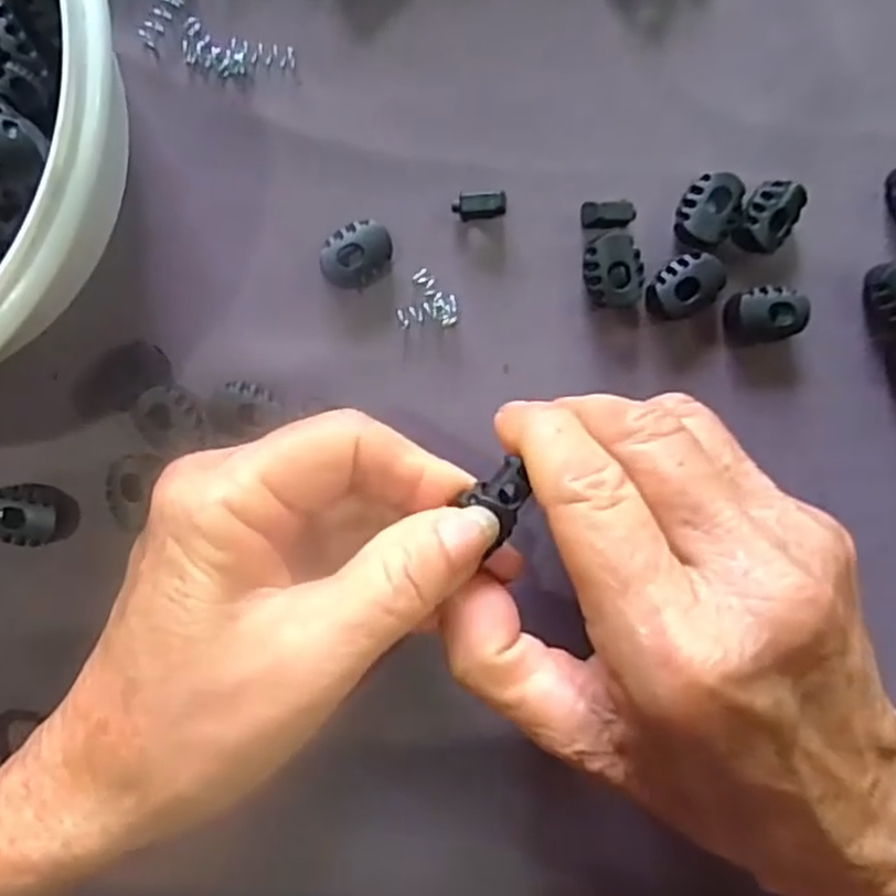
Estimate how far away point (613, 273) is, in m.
0.223
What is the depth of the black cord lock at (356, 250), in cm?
22.4
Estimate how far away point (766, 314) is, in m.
0.224
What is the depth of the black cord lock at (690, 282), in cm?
22.7
